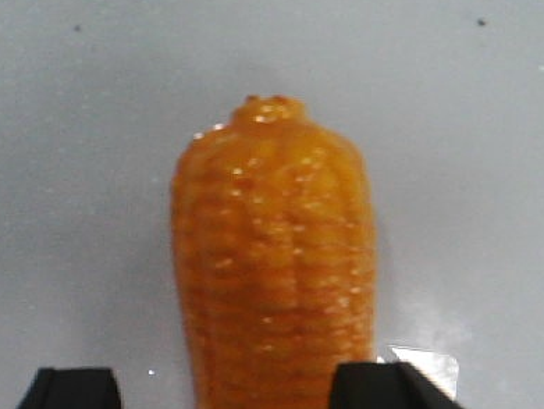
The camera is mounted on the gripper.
I want to know how far the spot at pixel column 457, row 166 is from the camera.
The camera is 17.1 centimetres from the spot at pixel column 457, row 166.

What is the distance between the camera and the spot at pixel column 59, row 273?
The camera is 16.9 centimetres from the spot at pixel column 59, row 273.

If I'm looking through this camera, how far away is the spot at pixel column 219, row 326?
12.9 centimetres.

Find the distance between the spot at pixel column 59, row 273 and the spot at pixel column 419, row 292.
About 9.0 centimetres.

